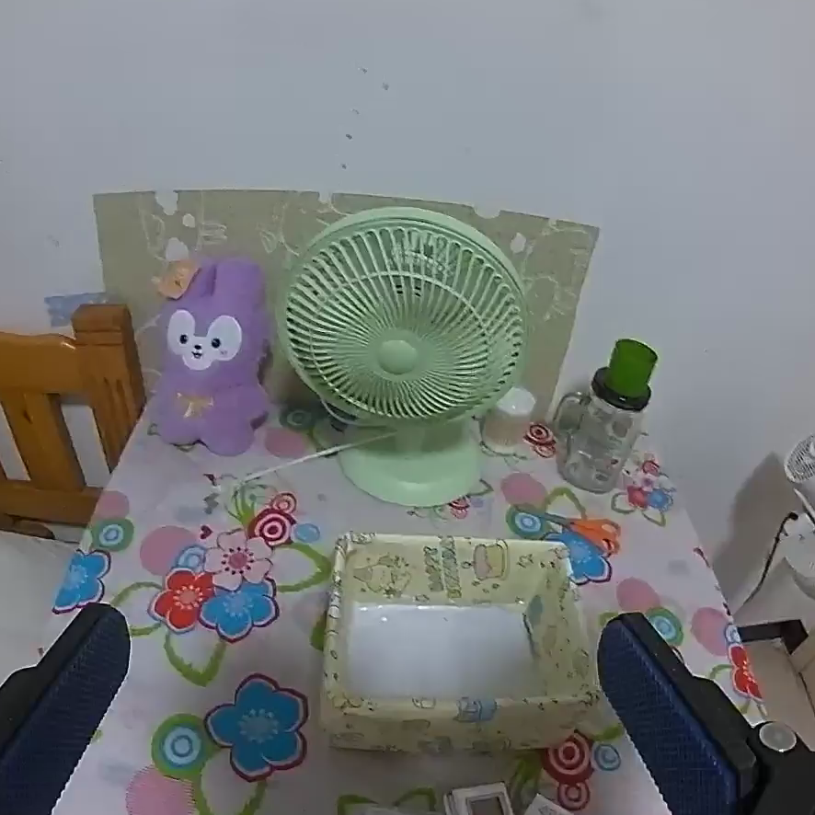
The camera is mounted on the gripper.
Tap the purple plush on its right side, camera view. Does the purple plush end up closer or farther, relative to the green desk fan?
farther
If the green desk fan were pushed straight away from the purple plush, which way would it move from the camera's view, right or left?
right
